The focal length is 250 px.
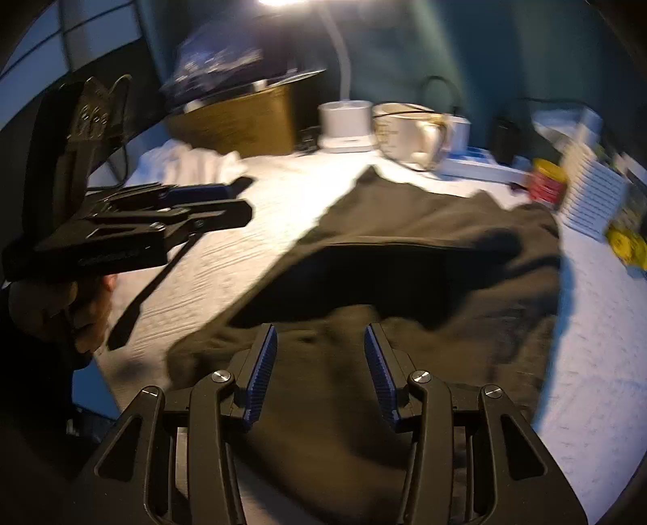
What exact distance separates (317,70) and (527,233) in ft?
1.18

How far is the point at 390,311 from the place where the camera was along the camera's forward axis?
18.0 cm

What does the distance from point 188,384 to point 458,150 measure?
439 millimetres

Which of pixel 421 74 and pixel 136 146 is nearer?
pixel 421 74

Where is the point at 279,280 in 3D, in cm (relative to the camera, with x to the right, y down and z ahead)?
(-3.0, 1.2, 18.3)

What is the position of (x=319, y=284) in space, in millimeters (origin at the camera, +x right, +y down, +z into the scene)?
(0, 15, 183)

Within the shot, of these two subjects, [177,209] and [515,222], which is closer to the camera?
[177,209]

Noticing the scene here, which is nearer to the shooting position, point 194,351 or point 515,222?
point 194,351

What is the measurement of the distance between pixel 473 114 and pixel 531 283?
28.2cm

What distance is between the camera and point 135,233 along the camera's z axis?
3.35 inches

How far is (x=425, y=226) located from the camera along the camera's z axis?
0.21 metres

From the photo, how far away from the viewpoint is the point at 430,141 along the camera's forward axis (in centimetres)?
29.5

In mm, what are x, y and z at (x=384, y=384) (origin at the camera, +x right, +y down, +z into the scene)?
(23, 42, 79)

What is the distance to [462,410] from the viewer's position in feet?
0.20

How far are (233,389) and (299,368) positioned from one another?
0.10 meters

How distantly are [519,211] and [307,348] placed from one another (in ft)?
0.89

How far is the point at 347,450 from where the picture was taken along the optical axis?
12.8 centimetres

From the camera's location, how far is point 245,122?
0.37 meters

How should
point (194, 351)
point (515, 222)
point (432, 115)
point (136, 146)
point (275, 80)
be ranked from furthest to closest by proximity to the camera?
point (136, 146) > point (275, 80) > point (432, 115) > point (515, 222) > point (194, 351)

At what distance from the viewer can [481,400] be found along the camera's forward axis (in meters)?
0.06

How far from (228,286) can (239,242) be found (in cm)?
6.4

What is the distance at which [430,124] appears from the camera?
0.947 feet

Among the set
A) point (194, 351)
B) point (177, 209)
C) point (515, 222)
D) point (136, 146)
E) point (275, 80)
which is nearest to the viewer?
point (177, 209)
